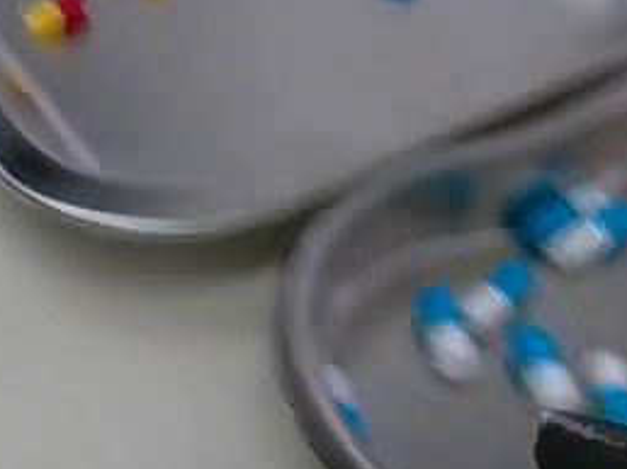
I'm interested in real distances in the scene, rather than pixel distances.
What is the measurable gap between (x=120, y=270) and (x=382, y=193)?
0.057 meters

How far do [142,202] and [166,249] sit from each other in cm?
2.2

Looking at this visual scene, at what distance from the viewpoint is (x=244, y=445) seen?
17.4 centimetres

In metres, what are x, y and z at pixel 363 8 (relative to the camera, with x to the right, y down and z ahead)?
(0.012, -0.060, 0.273)

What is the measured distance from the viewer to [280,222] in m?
0.190

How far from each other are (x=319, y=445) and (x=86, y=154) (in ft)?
0.347

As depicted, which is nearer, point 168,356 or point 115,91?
point 168,356

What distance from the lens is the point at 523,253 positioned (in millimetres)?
207

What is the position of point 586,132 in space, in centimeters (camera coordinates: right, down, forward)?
(5.4, -2.0, 21.0)

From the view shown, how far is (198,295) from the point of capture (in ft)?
0.649

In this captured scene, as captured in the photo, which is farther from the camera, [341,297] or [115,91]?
[115,91]

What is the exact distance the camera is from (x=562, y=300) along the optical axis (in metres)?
0.200

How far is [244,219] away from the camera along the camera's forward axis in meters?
0.185

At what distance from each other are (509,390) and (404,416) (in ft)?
0.072

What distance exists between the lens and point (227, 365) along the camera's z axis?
0.610ft

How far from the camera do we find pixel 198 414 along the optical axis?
178 mm

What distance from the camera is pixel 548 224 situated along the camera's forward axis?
0.691 ft

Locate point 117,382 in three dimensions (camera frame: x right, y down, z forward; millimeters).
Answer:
(-38, 29, 181)

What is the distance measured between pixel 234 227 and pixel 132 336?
3.1 centimetres

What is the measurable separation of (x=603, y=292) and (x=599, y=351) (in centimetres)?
1.5
